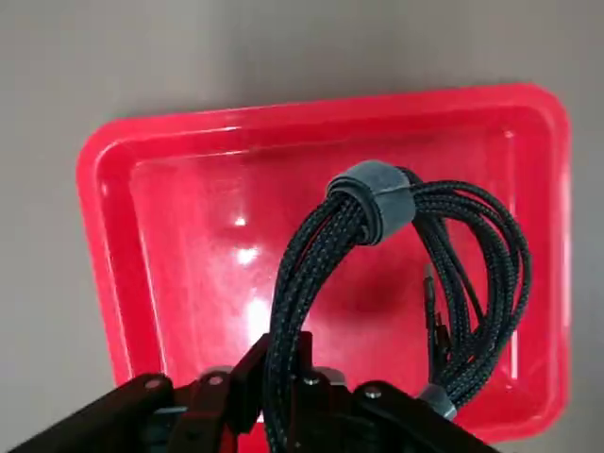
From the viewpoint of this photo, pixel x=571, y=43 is 10.5 inches away.
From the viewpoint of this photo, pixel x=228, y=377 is 4.3 inches away.
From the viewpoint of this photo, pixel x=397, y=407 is 3.8 inches away.
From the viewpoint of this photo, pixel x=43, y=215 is 10.3 inches away.
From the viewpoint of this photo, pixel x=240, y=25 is 9.9 inches away.
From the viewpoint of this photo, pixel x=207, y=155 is 10.3 inches away.
